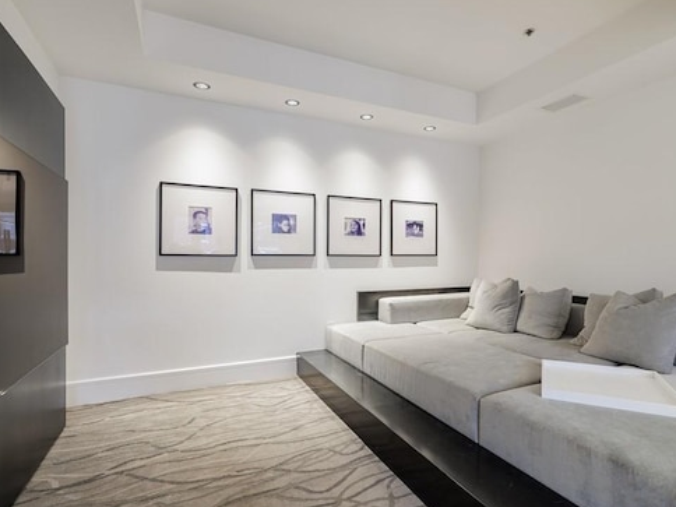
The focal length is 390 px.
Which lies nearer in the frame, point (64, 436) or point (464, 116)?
point (64, 436)

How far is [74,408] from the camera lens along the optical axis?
3117 mm

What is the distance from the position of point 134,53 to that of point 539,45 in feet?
9.92

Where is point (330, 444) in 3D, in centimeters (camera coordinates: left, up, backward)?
(4, -121, -241)

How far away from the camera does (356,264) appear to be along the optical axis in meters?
4.12

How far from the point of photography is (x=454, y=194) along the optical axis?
4.64m

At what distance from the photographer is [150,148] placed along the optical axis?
3397 millimetres

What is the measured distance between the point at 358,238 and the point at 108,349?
2.41 m

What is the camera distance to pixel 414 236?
173 inches

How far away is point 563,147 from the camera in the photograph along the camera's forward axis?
366cm

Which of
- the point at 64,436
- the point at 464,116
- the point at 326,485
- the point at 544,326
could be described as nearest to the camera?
the point at 326,485

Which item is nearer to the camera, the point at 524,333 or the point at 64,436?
the point at 64,436

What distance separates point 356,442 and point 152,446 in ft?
4.16

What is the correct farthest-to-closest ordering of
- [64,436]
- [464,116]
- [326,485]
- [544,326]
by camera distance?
[464,116], [544,326], [64,436], [326,485]

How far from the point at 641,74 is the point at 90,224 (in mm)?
4425

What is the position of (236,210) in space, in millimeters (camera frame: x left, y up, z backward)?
(901, 389, -3603)

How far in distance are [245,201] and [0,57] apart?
6.37 feet

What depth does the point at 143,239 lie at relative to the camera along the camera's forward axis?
11.1ft

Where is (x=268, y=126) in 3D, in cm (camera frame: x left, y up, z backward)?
(64, 120, -376)

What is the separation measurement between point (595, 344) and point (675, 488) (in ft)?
5.31

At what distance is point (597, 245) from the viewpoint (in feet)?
10.9

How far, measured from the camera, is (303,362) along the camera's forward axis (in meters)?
3.61

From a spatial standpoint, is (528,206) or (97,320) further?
(528,206)
